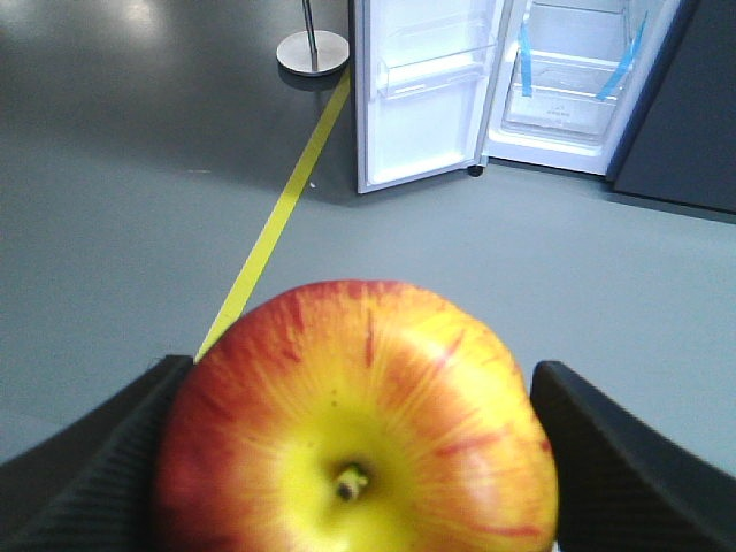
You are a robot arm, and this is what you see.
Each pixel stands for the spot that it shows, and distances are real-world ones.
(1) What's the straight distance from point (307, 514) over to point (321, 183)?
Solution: The estimated distance from point (321, 183) to point (307, 514) is 5.4 ft.
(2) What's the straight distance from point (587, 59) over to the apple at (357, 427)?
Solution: The estimated distance from the apple at (357, 427) to point (587, 59) is 5.2 ft.
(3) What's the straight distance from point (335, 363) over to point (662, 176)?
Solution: The estimated distance from point (662, 176) to point (335, 363) is 5.5 ft.
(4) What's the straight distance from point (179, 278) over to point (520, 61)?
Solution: The estimated distance from point (520, 61) to point (179, 278) is 3.5 ft.
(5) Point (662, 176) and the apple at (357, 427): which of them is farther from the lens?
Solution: From the camera's viewpoint, the farther of point (662, 176) and the apple at (357, 427) is point (662, 176).
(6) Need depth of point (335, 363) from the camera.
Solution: In camera coordinates, point (335, 363) has a depth of 0.3 ft.
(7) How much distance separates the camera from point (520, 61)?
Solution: The camera's distance to point (520, 61) comes out to 5.0 ft.
